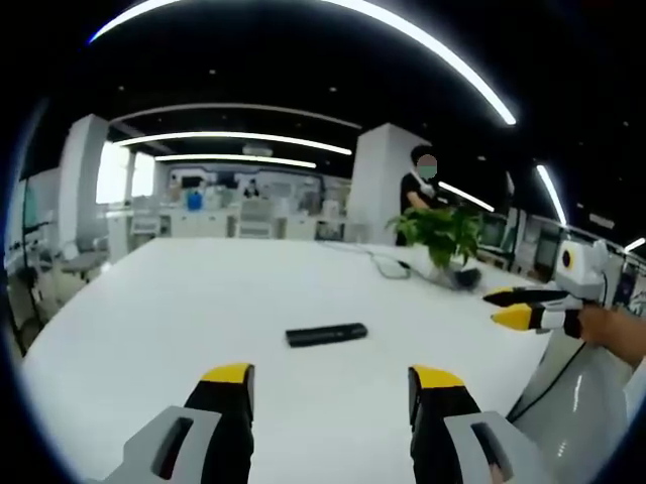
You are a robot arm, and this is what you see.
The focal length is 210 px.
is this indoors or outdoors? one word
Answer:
Indoors
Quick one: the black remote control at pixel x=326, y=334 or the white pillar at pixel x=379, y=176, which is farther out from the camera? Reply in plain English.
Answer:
Out of the white pillar at pixel x=379, y=176 and the black remote control at pixel x=326, y=334, the one further from the camera is the white pillar.
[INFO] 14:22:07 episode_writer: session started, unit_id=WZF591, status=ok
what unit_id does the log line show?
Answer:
unit_id is WZF591
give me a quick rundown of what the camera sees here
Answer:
A wide-angle view over a white table with a slim black object lying on it and a leafy green plant toward the right. Black and yellow gripper tips show at the bottom, and another similar gripper is held in from the right. Behind the table is an open room with a dark ceiling, long strip lights, white pillars and a few people.
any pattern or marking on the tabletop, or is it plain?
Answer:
The tabletop is plain white with no obvious pattern.
